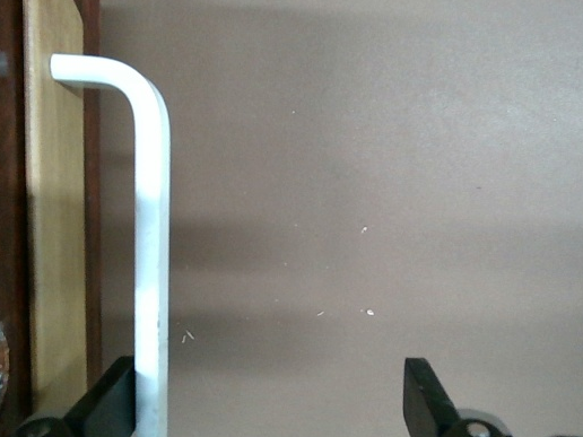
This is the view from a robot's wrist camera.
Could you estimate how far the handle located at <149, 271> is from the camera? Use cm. 13.2 cm
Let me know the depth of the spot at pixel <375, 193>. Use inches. 10.8 in
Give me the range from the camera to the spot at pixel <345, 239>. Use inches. 10.9 in
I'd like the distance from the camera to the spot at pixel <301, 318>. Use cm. 28.4 cm
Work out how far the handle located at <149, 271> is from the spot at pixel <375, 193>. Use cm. 17.4 cm
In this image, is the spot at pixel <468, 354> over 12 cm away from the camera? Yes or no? Yes
